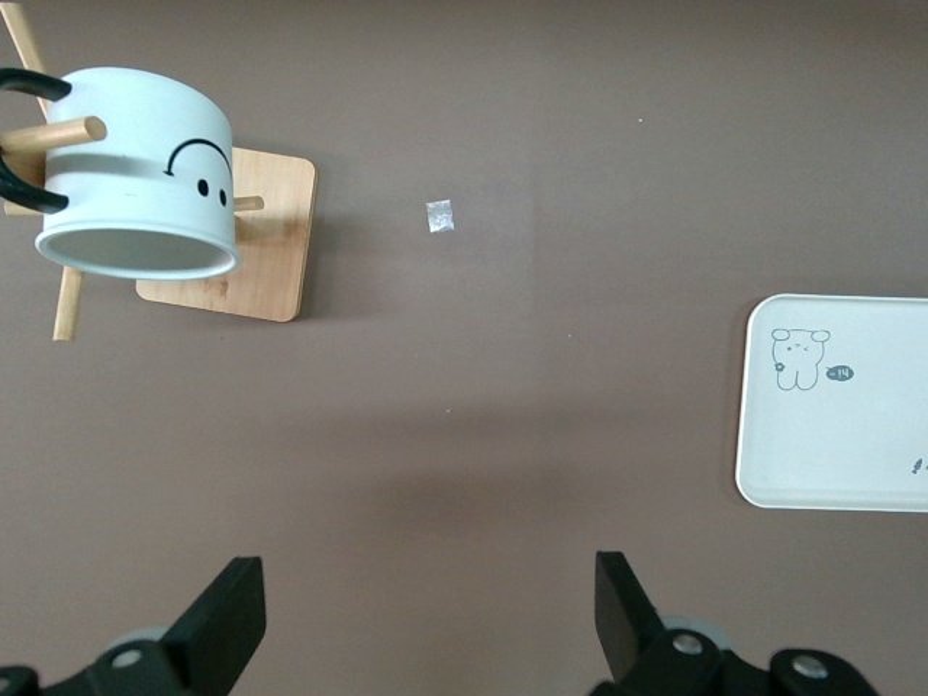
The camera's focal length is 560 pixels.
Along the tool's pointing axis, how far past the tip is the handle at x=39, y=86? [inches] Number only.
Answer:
4
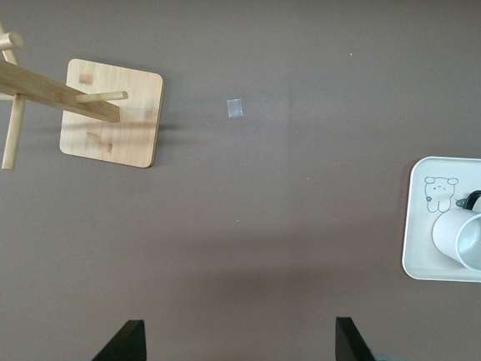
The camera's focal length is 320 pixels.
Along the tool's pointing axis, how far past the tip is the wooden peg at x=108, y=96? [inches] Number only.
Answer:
10
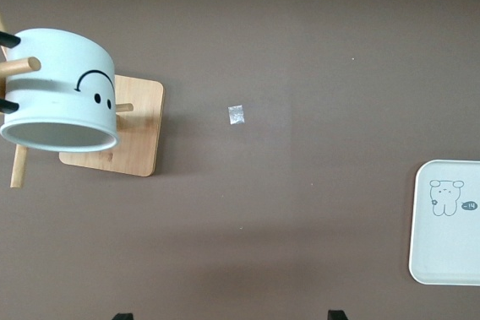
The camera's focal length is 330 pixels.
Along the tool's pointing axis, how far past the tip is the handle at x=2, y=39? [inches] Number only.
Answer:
4
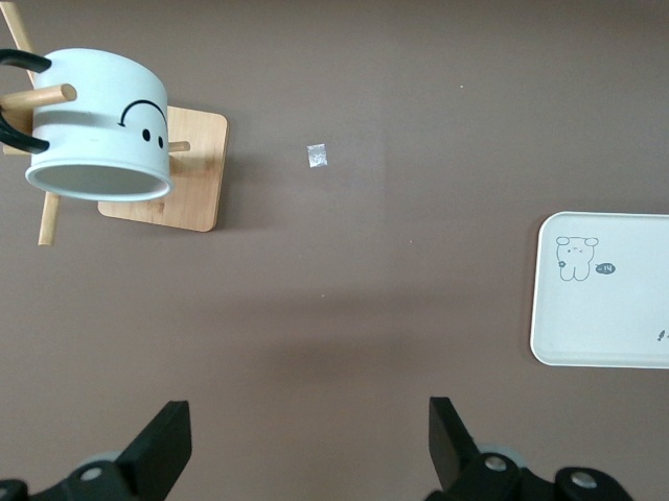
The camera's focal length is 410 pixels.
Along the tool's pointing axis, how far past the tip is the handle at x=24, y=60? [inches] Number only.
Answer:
4
